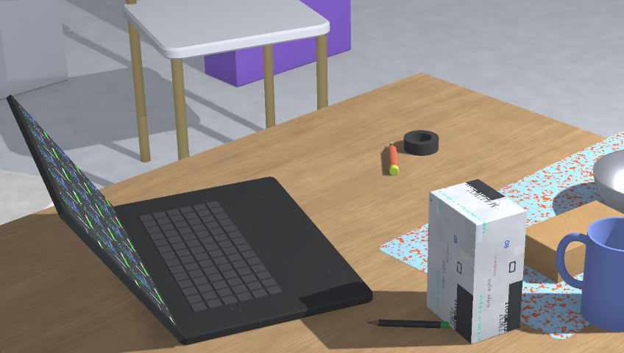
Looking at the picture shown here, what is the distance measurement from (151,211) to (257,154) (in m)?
0.246

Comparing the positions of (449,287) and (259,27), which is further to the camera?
(259,27)

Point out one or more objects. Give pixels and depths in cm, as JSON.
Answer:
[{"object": "marker", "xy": [392, 159], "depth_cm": 177.9}, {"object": "box", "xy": [475, 259], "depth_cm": 131.7}]

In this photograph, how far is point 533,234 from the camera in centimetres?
150.5

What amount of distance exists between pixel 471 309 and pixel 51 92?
9.032 ft

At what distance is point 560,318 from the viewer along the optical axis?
4.620ft

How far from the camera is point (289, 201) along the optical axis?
1.668 metres

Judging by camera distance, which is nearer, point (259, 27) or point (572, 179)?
point (572, 179)

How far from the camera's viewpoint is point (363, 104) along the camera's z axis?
6.590 ft

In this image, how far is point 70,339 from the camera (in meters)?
1.392

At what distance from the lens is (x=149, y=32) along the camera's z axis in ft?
9.749

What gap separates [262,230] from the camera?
1595 millimetres

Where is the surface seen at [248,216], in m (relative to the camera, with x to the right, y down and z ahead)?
(-0.086, 0.054, 1.631)

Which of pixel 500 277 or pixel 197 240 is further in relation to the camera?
pixel 197 240

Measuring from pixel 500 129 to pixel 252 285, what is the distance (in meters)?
0.612

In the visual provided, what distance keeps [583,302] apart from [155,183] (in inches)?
26.06

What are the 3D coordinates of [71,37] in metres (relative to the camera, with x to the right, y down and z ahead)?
(-0.868, -0.504, 4.353)

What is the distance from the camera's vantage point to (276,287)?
57.49 inches
